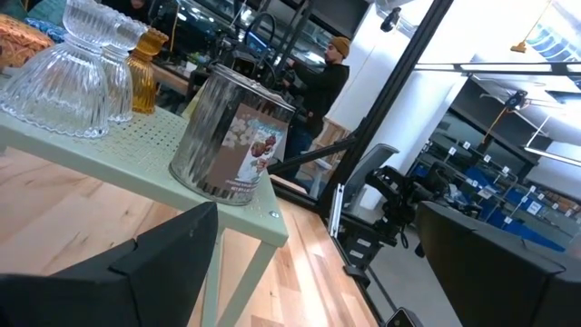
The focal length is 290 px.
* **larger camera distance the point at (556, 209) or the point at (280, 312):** point at (556, 209)
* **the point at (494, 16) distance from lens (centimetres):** 263.7
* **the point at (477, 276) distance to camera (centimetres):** 7.7
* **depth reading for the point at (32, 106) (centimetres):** 19.0
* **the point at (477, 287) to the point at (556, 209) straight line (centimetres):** 458.1
